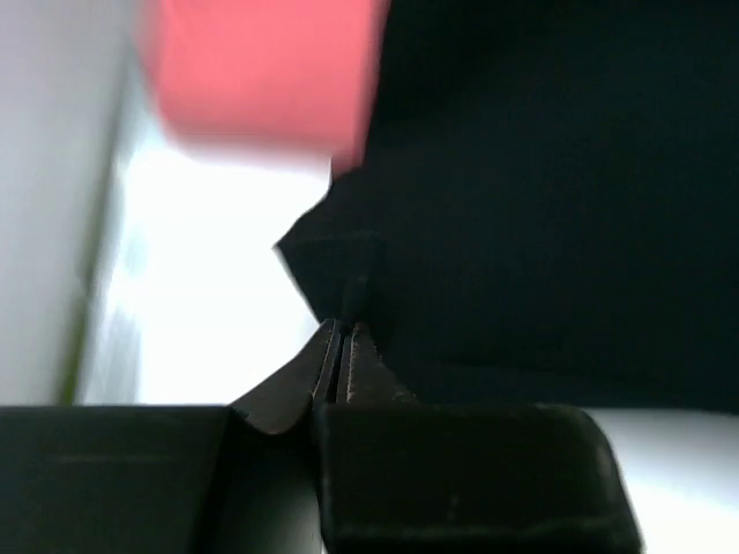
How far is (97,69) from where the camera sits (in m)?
0.443

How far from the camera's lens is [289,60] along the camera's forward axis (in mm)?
321

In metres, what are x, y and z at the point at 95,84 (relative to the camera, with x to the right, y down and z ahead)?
(-0.262, -0.194, 0.443)

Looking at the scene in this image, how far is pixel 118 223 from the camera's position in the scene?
407mm

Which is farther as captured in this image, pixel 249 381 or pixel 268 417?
pixel 249 381

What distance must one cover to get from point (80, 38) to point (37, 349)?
29.7 centimetres

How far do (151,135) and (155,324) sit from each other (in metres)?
0.171

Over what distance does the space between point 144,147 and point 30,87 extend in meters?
0.101

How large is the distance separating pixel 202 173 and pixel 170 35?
0.360ft

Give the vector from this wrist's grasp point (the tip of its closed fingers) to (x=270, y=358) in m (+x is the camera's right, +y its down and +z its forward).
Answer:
(-0.069, 0.047, 0.228)

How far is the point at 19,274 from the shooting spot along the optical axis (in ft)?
1.317

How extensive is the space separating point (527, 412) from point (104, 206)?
45.6cm

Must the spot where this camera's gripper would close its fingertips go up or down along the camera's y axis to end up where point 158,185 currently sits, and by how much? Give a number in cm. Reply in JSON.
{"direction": "up", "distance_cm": 10.2}

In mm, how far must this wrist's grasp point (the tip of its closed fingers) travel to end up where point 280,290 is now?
239

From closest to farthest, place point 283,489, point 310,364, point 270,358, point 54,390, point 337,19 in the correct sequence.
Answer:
point 283,489 → point 310,364 → point 337,19 → point 270,358 → point 54,390

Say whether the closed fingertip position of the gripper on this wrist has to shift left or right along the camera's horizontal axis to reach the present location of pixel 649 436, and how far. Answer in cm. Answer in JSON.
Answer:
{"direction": "right", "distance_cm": 21.5}

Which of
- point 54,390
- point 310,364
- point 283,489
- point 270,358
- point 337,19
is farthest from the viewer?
point 54,390

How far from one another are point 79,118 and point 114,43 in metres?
0.084

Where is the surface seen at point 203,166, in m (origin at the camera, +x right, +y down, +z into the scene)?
(-0.137, -0.100, 0.395)

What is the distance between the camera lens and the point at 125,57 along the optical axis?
42.3 cm

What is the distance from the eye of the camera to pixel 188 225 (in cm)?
39.4

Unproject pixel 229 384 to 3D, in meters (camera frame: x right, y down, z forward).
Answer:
(-0.111, 0.087, 0.381)

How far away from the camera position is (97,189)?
0.443 meters

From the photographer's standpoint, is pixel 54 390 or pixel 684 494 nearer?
pixel 684 494

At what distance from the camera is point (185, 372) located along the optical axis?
38.7cm

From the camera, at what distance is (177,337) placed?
39.0cm
